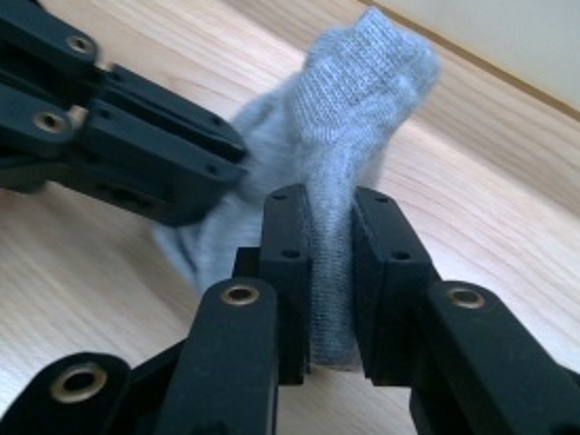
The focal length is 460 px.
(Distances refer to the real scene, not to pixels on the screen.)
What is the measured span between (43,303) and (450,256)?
119mm

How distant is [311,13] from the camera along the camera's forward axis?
0.628 ft

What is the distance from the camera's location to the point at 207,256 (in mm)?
103

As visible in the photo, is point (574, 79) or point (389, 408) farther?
point (574, 79)

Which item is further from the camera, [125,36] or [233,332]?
[125,36]

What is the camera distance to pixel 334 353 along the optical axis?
0.288 feet

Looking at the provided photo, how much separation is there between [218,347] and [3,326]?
95 millimetres

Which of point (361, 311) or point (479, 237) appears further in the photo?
point (479, 237)

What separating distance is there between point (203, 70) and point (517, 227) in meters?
0.123

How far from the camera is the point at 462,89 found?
17.5cm

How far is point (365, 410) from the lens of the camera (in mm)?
118

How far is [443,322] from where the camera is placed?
6.3 cm

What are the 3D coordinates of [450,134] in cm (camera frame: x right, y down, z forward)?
(5.8, -3.0, 16.4)

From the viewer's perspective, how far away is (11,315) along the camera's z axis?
0.124 metres

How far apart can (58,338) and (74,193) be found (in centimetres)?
4.6

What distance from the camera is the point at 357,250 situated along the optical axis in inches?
3.26

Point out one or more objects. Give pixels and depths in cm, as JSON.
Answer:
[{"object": "grey sock", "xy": [338, 115], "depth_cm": 8.9}]

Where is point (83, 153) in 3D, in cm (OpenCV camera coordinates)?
(-4.5, -1.4, 9.9)
